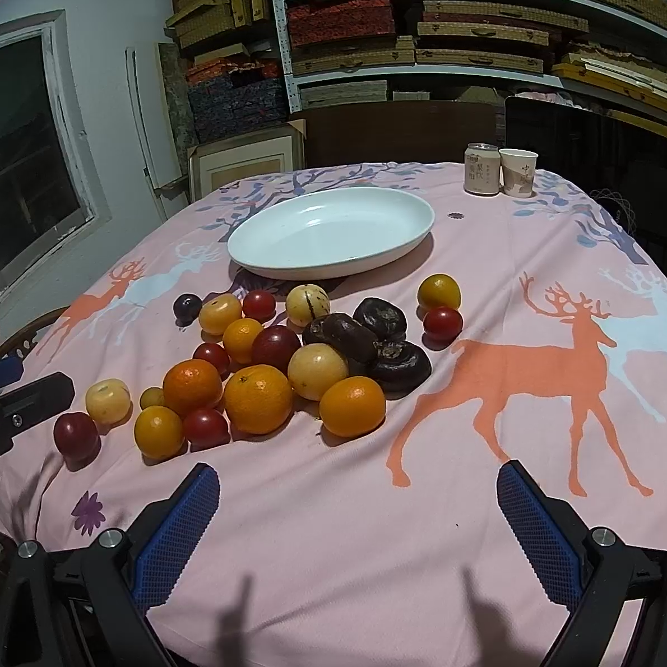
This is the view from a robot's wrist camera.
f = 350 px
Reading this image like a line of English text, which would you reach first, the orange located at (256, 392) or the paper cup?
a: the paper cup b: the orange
b
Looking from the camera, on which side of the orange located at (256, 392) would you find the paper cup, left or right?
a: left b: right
b
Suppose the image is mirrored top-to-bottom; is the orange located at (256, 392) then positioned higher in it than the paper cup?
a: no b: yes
b
